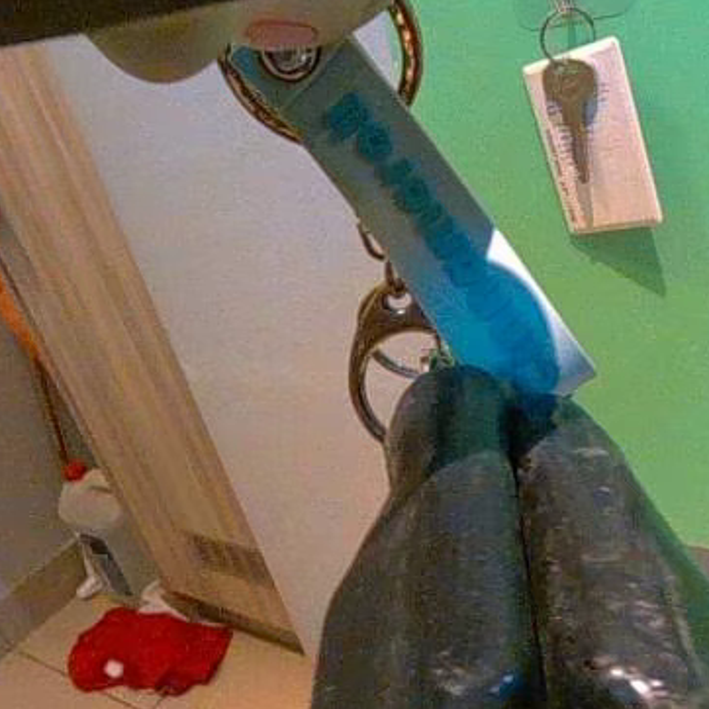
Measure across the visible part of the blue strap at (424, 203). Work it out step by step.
Actual span: about 1.3 cm
Opposite edges: (379, 239), (458, 178)
Span in the image = sqrt((458 - 379)^2 + (239 - 178)^2) = 100 px
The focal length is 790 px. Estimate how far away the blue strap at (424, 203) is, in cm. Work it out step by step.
Depth = focal length * actual span / span in the image = 790 * 1.3 / 100 = 10.3 cm
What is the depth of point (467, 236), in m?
0.106
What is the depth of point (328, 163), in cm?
10.7
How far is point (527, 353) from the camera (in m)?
0.102
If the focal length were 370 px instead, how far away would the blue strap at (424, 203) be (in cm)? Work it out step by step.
Depth = focal length * actual span / span in the image = 370 * 1.3 / 100 = 4.8 cm
